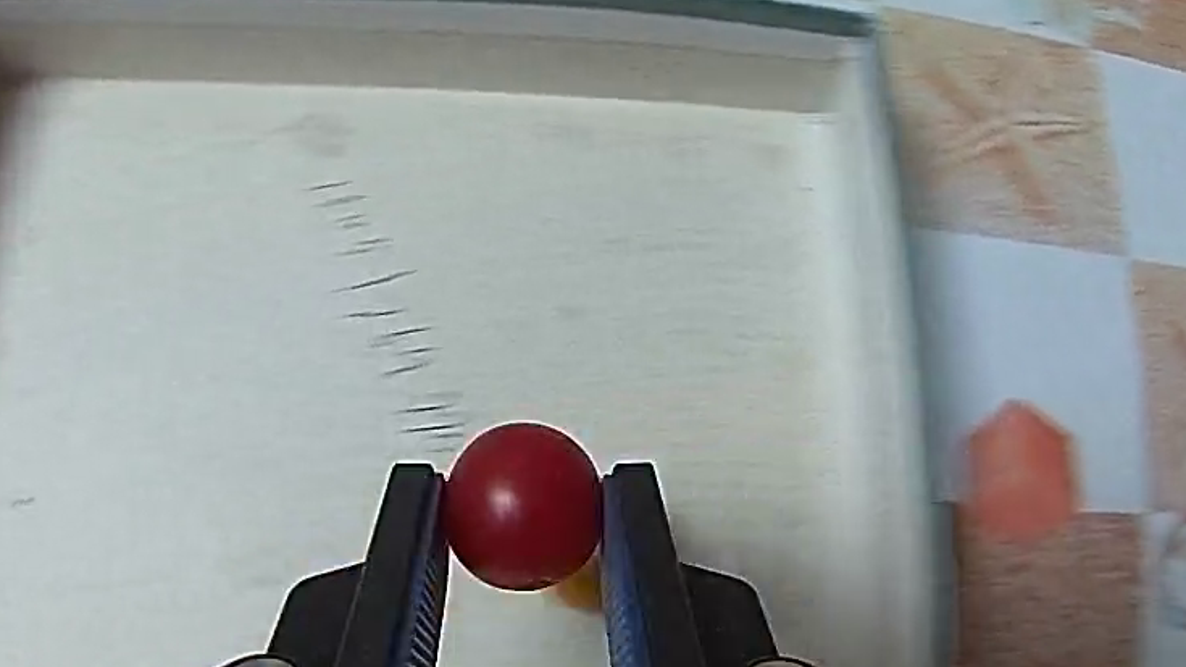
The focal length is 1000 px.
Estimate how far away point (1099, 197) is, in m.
0.222
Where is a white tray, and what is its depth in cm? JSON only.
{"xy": [339, 37], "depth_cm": 21.1}
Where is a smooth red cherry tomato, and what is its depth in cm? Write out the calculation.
Pixel: (518, 522)
Edge pixels: (522, 422), (522, 591)
Size in pixels = 591 - 422 = 169 px
True size ~ 2.1 cm
Distance from the camera = focal length * true size / size in pixels = 1000 * 2.1 / 169 = 12.4 cm
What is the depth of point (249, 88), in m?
0.219
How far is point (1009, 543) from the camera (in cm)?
18.7
